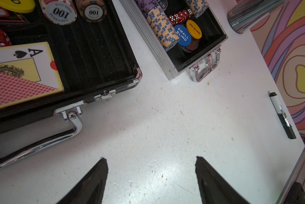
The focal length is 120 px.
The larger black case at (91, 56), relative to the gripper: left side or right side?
left
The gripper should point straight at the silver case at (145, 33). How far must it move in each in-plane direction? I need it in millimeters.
left: 9, up: 94
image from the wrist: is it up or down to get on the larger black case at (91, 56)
up
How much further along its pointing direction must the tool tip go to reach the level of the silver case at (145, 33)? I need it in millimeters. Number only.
195
